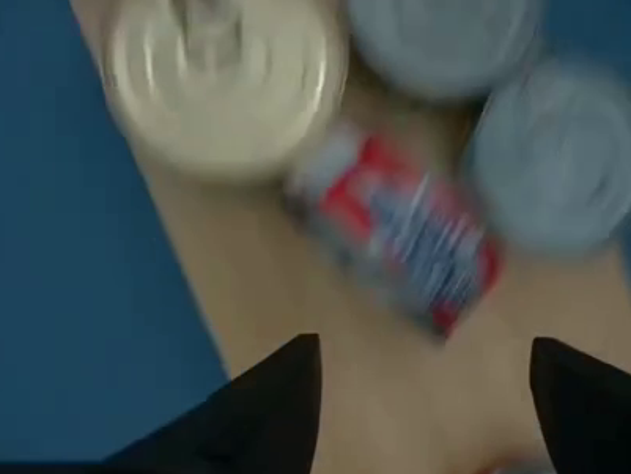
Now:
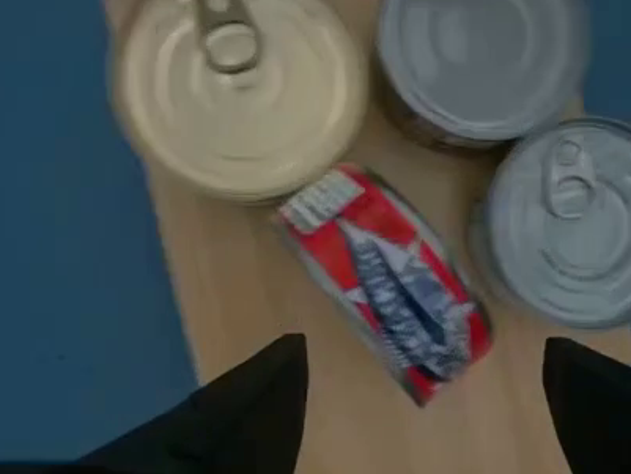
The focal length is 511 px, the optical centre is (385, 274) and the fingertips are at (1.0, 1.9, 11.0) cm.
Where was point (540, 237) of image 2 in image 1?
[526, 175]
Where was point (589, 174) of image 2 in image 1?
[560, 113]
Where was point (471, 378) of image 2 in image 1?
[483, 311]
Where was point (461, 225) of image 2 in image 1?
[450, 176]
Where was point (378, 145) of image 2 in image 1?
[360, 111]
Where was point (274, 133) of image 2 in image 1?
[267, 107]
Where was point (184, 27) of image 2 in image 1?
[163, 22]
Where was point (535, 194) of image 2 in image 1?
[515, 137]
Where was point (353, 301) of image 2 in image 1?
[367, 257]
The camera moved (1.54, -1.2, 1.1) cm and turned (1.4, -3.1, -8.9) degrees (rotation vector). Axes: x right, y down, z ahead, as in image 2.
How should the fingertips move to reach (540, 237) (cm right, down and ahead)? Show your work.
Match in image 1: (526, 175)
Lens distortion: small
With the camera's turn undone = (526, 175) rotated by (-1.4, 3.1, 8.9) degrees = (568, 212)
Parallax in x = 568 - 540 = 28 px
Pixels from centre = 568 - 385 = 183 px
Depth = (focal length · move right - pixels from centre · move ahead) / parallax = (511 · 1.54 - 183 · 1.1) / 28 = (786.94 - 201.3) / 28 = 585.64 / 28 = 20.9 cm
Right of the camera = (x - centre x) · depth / focal length = (540 - 385) · 20.9 / 511 = 6.3 cm
Down from the camera = (y - centre y) · depth / focal length = (237 - 274) · 20.9 / 511 = -1.5 cm
From the fingertips = (right, down, depth) - fingertips = (6.3, -1.5, 20.9) - (1.0, 1.9, 11.0) = (5.3, -3.4, 9.9) cm
If I closed now, would that point be between the fingertips? no
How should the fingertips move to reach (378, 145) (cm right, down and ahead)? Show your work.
Match in image 1: (360, 111)
Lens distortion: small
With the camera's turn undone = (360, 111) rotated by (-1.4, 3.1, 8.9) degrees = (412, 125)
Parallax in x = 412 - 378 = 34 px
Pixels from centre = 412 - 385 = 27 px
Depth = (focal length · move right - pixels from centre · move ahead) / parallax = (511 · 1.54 - 27 · 1.1) / 34 = (786.94 - 29.7) / 34 = 757.24 / 34 = 22.3 cm
Right of the camera = (x - centre x) · depth / focal length = (378 - 385) · 22.3 / 511 = -0.3 cm
Down from the camera = (y - centre y) · depth / focal length = (145 - 274) · 22.3 / 511 = -5.6 cm
From the fingertips = (right, down, depth) - fingertips = (-0.3, -5.6, 22.3) - (1.0, 1.9, 11.0) = (-1.3, -7.5, 11.3) cm
If I closed now, would that point be between the fingertips? no
